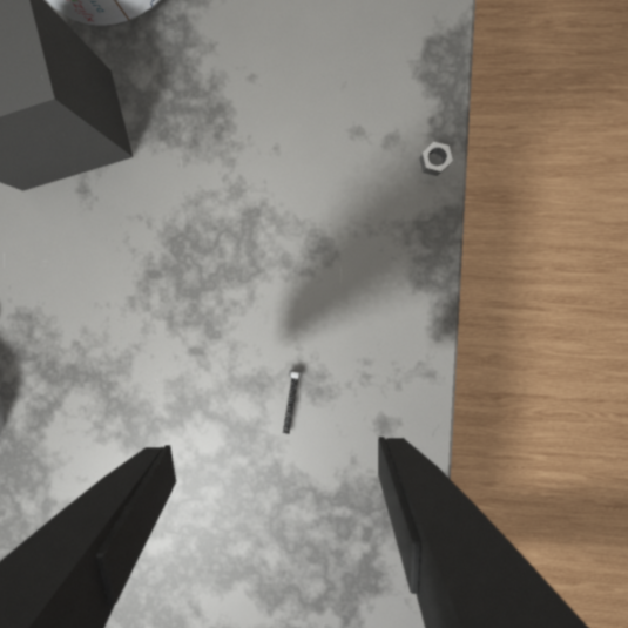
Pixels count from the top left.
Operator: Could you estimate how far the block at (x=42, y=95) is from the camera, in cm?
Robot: 13.3
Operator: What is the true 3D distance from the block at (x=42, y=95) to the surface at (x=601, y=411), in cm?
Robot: 112.9
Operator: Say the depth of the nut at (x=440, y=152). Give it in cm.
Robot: 17.2
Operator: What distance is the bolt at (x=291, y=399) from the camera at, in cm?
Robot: 17.7
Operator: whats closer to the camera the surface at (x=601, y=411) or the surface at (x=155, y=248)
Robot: surface at (x=155, y=248)
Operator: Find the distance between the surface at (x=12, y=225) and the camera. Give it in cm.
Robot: 19.0
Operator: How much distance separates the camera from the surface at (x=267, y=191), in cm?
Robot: 18.1
